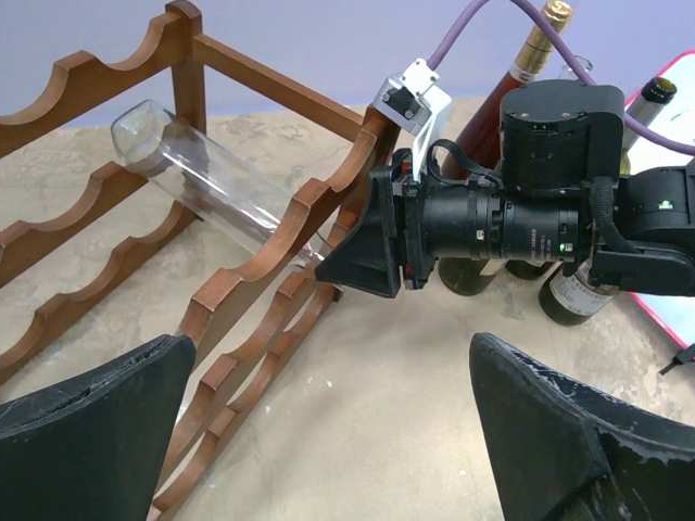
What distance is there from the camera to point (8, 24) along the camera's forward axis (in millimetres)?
548

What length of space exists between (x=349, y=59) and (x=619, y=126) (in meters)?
0.589

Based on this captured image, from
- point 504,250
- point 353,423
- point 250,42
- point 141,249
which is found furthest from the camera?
point 250,42

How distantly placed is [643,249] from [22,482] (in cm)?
30.5

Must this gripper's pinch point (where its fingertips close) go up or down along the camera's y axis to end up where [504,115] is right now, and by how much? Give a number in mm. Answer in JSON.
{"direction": "up", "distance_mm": 112}

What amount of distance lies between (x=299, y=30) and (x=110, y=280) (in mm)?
449

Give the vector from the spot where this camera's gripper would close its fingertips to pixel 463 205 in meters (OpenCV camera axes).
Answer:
(0.085, -0.064, 0.171)

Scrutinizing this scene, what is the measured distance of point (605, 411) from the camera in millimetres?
83

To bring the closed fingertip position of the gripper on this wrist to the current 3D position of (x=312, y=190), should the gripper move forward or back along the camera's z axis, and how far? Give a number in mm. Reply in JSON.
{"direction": "forward", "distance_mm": 162}

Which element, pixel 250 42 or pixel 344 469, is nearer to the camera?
pixel 344 469

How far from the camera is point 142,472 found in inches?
4.51

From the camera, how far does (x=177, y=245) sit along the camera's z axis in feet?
1.886

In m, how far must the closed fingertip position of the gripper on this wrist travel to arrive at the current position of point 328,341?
0.396

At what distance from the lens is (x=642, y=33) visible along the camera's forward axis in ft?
2.531

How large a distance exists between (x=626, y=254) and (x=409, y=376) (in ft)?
1.005

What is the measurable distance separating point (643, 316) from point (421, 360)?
35.8 centimetres

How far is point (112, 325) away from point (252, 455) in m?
0.206

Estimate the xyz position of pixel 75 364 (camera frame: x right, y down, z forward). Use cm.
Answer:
(-27.3, 10.4, 46.7)

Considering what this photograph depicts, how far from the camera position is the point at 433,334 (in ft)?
1.877

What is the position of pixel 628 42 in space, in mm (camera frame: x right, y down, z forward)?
(485, -376, 797)

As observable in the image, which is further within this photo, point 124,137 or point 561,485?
point 124,137

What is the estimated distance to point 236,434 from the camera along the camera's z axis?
0.456 metres

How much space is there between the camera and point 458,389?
0.535 m

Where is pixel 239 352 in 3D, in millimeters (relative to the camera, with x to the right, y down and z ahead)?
(-83, 71, 361)

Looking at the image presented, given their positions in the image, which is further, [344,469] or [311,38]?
[311,38]

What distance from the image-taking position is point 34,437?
0.075 meters

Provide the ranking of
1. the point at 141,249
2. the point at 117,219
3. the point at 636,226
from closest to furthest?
1. the point at 636,226
2. the point at 141,249
3. the point at 117,219
